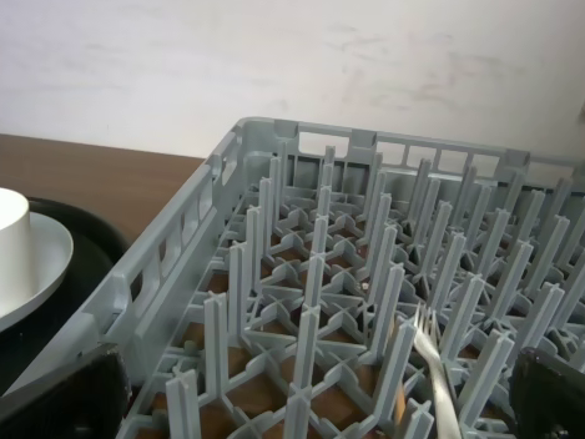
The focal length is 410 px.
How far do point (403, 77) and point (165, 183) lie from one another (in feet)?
1.158

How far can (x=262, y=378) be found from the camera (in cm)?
27.6

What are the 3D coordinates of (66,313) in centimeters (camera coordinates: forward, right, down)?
(32.9, -17.7, 7.4)

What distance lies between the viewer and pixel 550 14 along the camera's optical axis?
483 millimetres

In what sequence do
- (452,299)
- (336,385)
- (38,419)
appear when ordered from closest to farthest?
1. (38,419)
2. (336,385)
3. (452,299)

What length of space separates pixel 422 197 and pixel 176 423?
37.5 cm

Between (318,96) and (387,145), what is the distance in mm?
124

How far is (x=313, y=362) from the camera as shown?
28.3 centimetres

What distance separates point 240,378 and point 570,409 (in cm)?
22.7

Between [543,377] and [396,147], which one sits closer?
[543,377]

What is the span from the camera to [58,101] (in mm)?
621

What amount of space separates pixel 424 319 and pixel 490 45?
389 millimetres

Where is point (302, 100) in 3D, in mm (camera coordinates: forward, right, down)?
(575, 15, -170)

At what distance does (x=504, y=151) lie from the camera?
47.2 cm

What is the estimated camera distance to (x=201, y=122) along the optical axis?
611 millimetres

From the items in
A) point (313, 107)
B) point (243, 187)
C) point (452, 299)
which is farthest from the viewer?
point (313, 107)

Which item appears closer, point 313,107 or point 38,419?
point 38,419

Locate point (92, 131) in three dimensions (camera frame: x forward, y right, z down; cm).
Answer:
(63.8, -30.5, -13.5)

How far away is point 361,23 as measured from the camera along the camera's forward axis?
1.698 feet

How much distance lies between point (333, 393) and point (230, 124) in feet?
1.444

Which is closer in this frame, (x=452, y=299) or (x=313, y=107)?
(x=452, y=299)

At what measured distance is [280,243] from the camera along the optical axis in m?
0.412

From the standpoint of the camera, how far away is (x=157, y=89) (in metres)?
0.593
